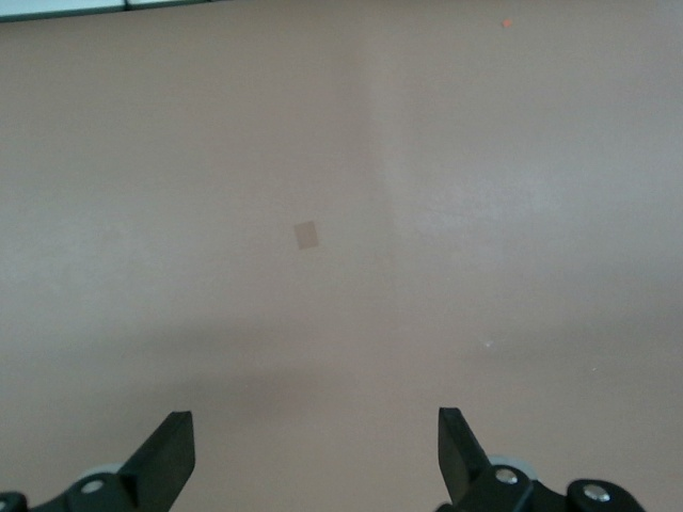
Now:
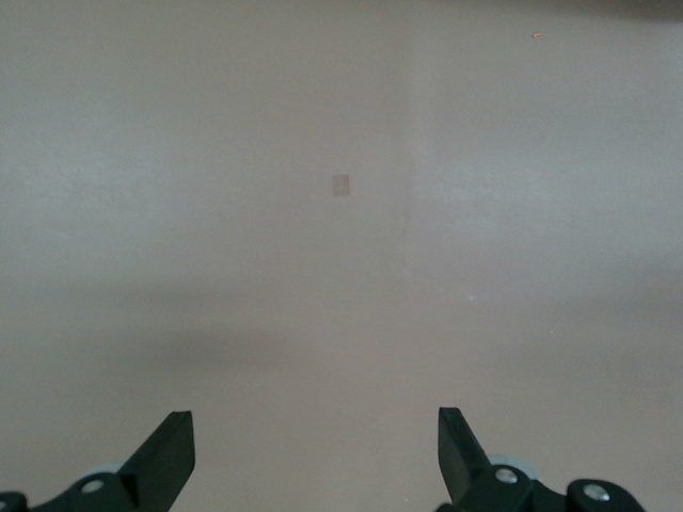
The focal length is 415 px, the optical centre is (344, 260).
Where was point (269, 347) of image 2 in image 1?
[252, 443]
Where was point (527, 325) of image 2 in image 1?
[563, 366]
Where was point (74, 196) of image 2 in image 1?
out of view
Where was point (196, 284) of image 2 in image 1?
[153, 381]
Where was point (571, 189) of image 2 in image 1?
[583, 193]
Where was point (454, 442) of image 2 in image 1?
on the gripper
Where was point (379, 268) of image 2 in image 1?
[369, 326]
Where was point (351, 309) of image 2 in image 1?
[344, 382]
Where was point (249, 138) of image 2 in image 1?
[189, 197]
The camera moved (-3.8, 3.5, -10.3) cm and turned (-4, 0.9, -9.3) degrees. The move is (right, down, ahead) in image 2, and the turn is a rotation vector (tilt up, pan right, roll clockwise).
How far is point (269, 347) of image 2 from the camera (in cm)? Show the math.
Match in image 1: (252, 443)
Lens distortion: small
With the camera's turn undone = (252, 443) rotated by (4, -0.9, 9.3) degrees = (222, 393)
Parallax in x = 222 − 269 = -47 px
Pixels from centre = 222 − 344 = -122 px
Depth = (focal length × move right − pixels from centre × move ahead) ÷ parallax = (415 × (-3.8) − (-122) × (-10.3)) ÷ (-47) = (-1577 − 1256.6) ÷ (-47) = -2833.6 ÷ (-47) = 60.3 cm
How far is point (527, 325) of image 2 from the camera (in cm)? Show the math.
Match in image 1: (563, 366)
Lens distortion: small
With the camera's turn undone = (563, 366) rotated by (4, -0.9, 9.3) degrees = (534, 367)
Parallax in y = 367 − 325 = 42 px
Pixels from centre = 367 − 260 = 107 px
Depth = (focal length × move down − pixels from centre × move ahead) ÷ parallax = (415 × 3.5 − 107 × (-10.3)) ÷ 42 = (1452.5 − (-1102.1)) ÷ 42 = 2554.6 ÷ 42 = 60.8 cm
